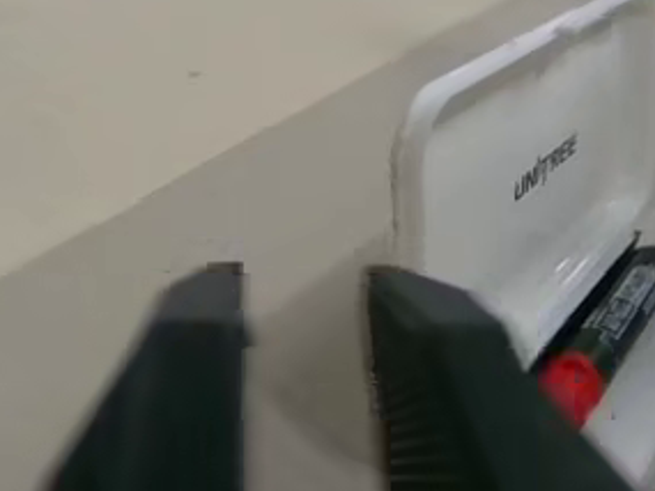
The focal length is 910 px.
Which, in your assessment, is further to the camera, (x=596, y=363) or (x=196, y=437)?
(x=596, y=363)

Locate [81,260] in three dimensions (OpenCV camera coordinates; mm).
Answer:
(-92, 6, 333)

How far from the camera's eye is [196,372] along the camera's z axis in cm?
7.4

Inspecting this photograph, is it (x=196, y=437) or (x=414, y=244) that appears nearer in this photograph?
(x=196, y=437)

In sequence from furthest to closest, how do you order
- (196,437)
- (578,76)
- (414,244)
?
(578,76), (414,244), (196,437)

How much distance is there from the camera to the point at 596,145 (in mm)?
311

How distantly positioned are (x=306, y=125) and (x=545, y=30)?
0.747 feet

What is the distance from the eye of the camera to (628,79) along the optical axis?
326 mm

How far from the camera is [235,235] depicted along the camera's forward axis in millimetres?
359

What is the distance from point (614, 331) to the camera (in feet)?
0.918

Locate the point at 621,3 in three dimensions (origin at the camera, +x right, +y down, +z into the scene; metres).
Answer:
(0.095, -0.079, 0.305)

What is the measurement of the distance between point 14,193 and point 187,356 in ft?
1.081

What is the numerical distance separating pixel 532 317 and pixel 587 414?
1.27 inches

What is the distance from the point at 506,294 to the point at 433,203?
0.060 m

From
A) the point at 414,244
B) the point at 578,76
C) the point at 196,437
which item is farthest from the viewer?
the point at 578,76

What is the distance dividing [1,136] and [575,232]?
279 millimetres

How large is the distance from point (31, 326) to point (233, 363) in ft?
0.765

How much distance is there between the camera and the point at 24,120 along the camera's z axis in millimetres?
456

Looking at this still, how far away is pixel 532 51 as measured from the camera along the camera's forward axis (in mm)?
243

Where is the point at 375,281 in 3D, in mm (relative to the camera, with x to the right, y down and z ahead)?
(5, 4, 97)

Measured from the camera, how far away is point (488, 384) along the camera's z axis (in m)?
0.074

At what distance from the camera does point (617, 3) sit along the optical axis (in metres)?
0.302
